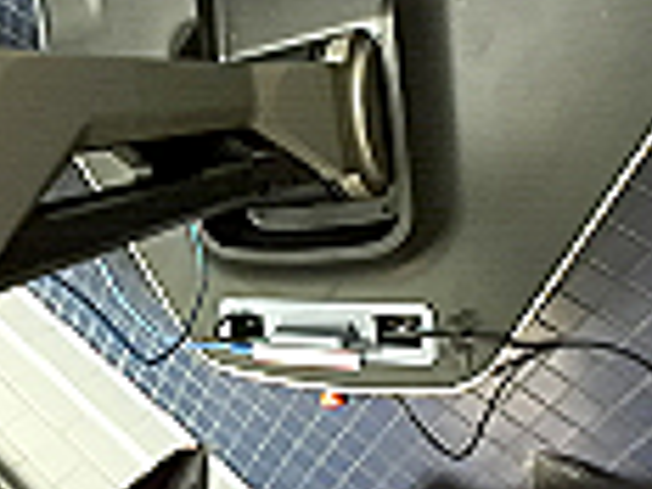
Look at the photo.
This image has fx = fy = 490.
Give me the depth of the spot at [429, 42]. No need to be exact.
Approx. 39 cm
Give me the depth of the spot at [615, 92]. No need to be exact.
Approx. 35 cm
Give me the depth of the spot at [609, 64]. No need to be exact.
Approx. 35 cm
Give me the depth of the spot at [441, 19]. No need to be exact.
Approx. 38 cm
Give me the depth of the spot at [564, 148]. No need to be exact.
Approx. 36 cm
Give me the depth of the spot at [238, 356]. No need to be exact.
Approx. 50 cm
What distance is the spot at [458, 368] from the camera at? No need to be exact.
Approx. 42 cm
